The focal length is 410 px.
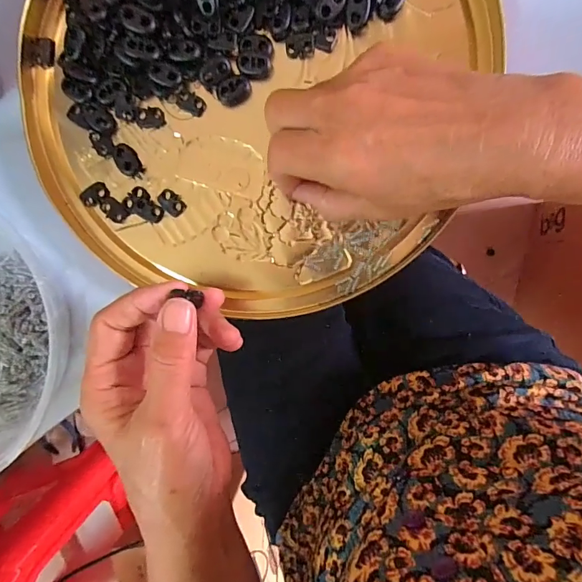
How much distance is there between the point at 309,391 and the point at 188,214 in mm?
228

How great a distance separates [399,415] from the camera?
1.067ft

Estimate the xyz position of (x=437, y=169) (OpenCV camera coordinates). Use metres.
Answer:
(0.067, -0.056, 0.188)

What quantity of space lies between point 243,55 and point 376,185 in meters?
0.137

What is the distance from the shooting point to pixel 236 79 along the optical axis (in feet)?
0.856

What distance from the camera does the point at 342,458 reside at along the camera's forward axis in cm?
33.7

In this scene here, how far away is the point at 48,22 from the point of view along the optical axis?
0.270 metres

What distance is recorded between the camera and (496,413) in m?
0.285

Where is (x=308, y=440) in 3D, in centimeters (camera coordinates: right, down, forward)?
(1.8, 15.1, 41.2)

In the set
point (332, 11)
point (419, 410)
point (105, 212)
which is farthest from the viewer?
point (419, 410)

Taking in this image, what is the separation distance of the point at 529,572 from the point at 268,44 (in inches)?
12.36

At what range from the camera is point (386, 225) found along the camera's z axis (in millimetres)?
265

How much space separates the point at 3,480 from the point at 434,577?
1.094m

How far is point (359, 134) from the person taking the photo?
18.6 cm

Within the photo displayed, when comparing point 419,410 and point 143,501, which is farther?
point 419,410

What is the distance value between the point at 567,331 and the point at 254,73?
27.83 inches

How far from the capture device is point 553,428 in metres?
0.267

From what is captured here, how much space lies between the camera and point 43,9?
267mm

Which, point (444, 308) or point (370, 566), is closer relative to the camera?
point (370, 566)

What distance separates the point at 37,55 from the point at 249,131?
15.0 cm

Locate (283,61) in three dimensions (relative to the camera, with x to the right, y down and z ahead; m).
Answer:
(-0.005, -0.148, 0.263)

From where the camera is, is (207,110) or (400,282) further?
(400,282)

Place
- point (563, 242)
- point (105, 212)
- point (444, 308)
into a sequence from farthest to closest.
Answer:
point (563, 242)
point (444, 308)
point (105, 212)
